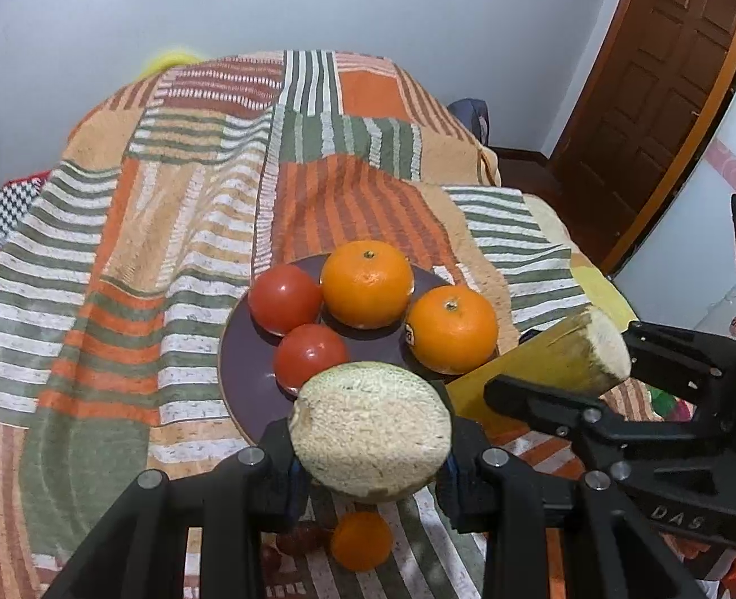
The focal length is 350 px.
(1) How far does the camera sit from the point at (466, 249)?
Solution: 32.7 cm
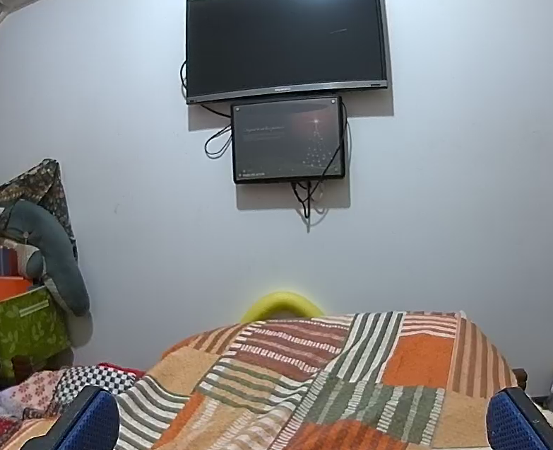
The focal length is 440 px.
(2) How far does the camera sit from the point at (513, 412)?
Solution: 9.0 cm
